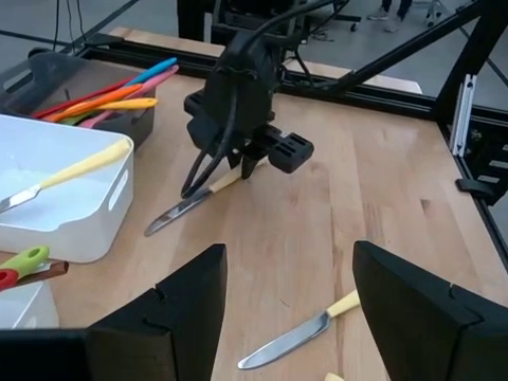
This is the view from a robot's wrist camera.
Q: Check the distance from my fingertips to the serrated blade seen at (314, 326). Report lengths in centimeters. Tell me briefly.
A: It measures 26.5 cm.
Q: Hey, is the yellow-handled utensil seen at (98, 160) within 60 cm of your fingertips right now?
A: Yep
